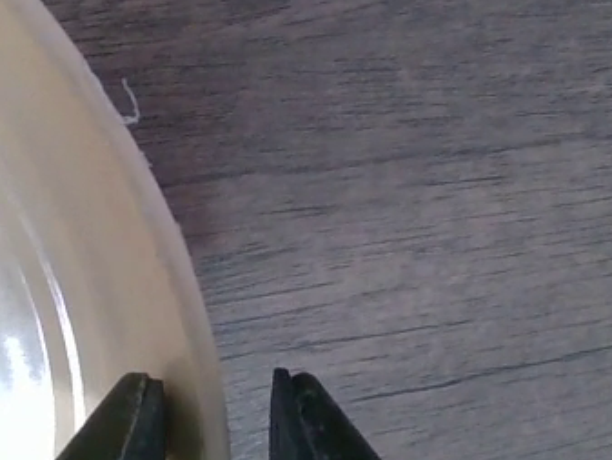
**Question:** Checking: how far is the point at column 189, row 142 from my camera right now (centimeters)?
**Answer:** 11.7 centimeters

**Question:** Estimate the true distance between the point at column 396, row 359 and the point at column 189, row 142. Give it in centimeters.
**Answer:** 5.7 centimeters

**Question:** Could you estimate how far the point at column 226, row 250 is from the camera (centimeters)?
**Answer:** 12.3 centimeters

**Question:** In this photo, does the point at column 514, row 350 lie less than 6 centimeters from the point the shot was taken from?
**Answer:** No

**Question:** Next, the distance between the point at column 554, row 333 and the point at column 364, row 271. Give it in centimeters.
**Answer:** 4.3 centimeters

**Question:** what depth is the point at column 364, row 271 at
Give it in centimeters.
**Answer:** 13.3 centimeters

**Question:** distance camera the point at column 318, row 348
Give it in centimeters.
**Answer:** 13.4 centimeters

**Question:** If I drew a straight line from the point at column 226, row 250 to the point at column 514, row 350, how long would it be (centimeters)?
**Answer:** 6.2 centimeters

